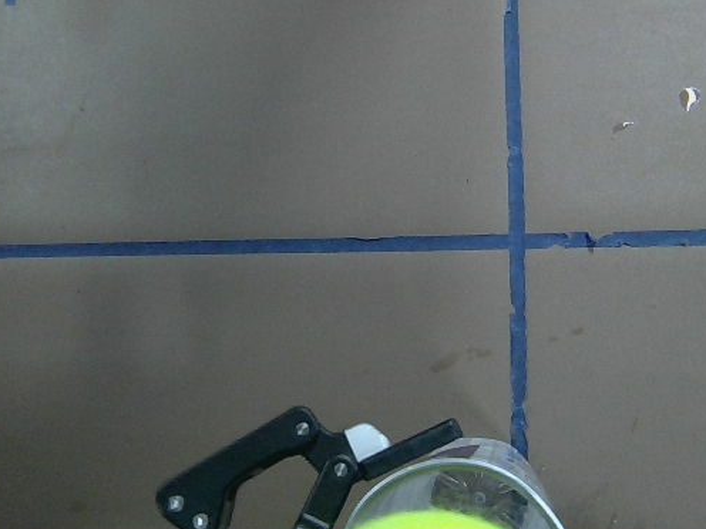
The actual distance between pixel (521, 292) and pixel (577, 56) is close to 16.2 centimeters.
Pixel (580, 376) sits 39.2 centimeters from the camera.
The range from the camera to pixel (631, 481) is 37.4 centimeters.
